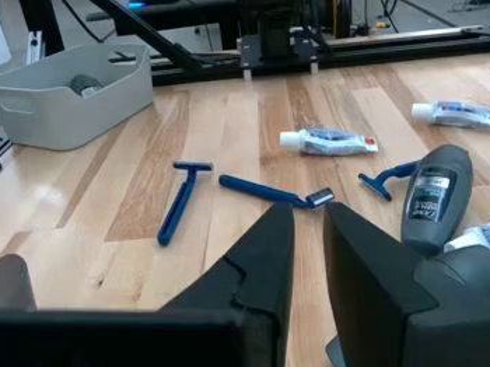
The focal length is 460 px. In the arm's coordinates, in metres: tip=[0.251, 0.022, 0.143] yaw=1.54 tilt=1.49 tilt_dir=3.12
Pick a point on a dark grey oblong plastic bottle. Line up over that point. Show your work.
Dark grey oblong plastic bottle: at (440, 187)
Going straight down, the gripper lands: below the image
Gap right in the image: about 0.107 m
Gap up in the image: about 0.201 m
Image right, in the arm's axes = (cos(yaw), sin(yaw)) = (cos(1.54), sin(1.54)) = (0.031, 1.000)
Image up, in the arm's axes = (-sin(yaw), cos(yaw)) = (-1.000, 0.031)
Move = gap right * image right + gap up * image up = 0.107 * (0.031, 1.000) + 0.201 * (-1.000, 0.031) = (-0.198, 0.113) m
Target = tip + move = (0.251, 0.022) + (-0.198, 0.113) = (0.053, 0.135) m
Length of the move = sqrt((-0.198)^2 + 0.113^2) = 0.228 m
Lined up before the move (within 0.02 m)? 0.228 >= 0.02, so no
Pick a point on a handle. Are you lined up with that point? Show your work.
Handle: at (228, 181)
Going straight down, the gripper lands: below the image
Gap right in the image: about -0.063 m
Gap up in the image: about 0.290 m
Image right, in the arm's axes = (cos(yaw), sin(yaw)) = (cos(1.54), sin(1.54)) = (0.031, 1.000)
Image up, in the arm's axes = (-sin(yaw), cos(yaw)) = (-1.000, 0.031)
Move = gap right * image right + gap up * image up = -0.063 * (0.031, 1.000) + 0.290 * (-1.000, 0.031) = (-0.292, -0.054) m
Target = tip + move = (0.251, 0.022) + (-0.292, -0.054) = (-0.041, -0.032) m
Length of the move = sqrt((-0.292)^2 + (-0.054)^2) = 0.297 m
Lined up (within 0.02 m)? 0.297 >= 0.02, so no
